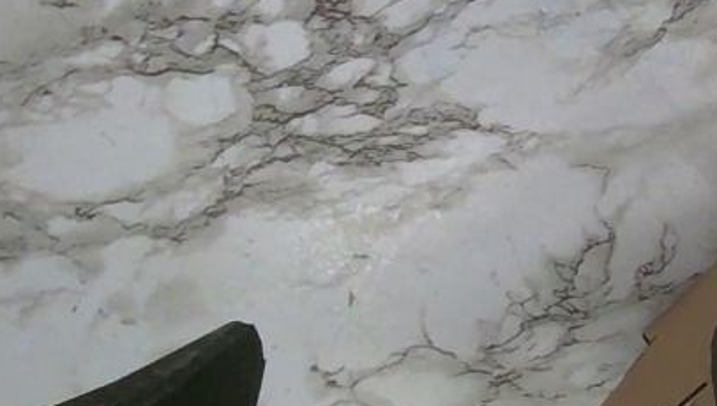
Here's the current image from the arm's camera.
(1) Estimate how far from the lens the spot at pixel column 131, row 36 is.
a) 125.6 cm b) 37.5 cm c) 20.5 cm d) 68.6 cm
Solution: b
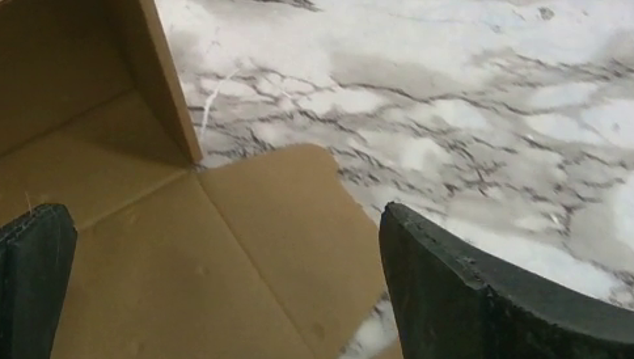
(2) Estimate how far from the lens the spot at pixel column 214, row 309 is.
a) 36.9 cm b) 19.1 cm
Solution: b
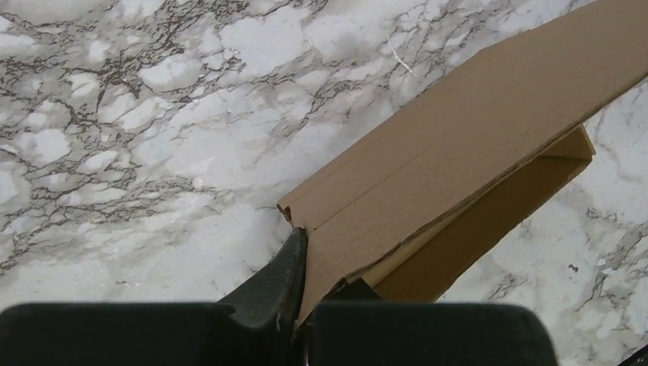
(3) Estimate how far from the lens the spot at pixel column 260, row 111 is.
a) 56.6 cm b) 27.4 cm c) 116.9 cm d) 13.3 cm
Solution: b
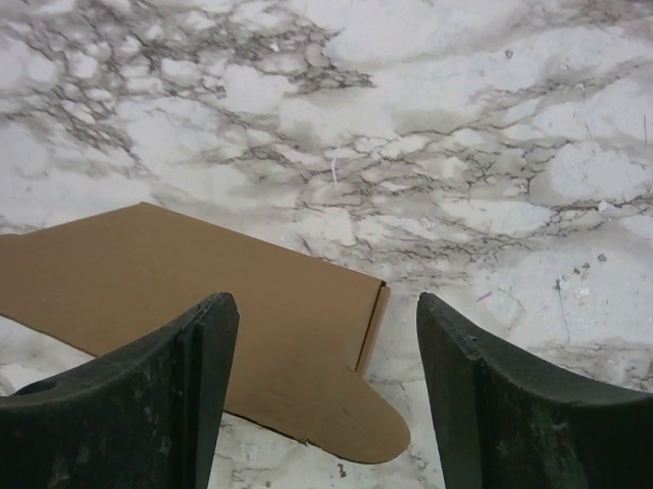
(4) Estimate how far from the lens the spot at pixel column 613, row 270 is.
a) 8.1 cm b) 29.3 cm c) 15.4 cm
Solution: b
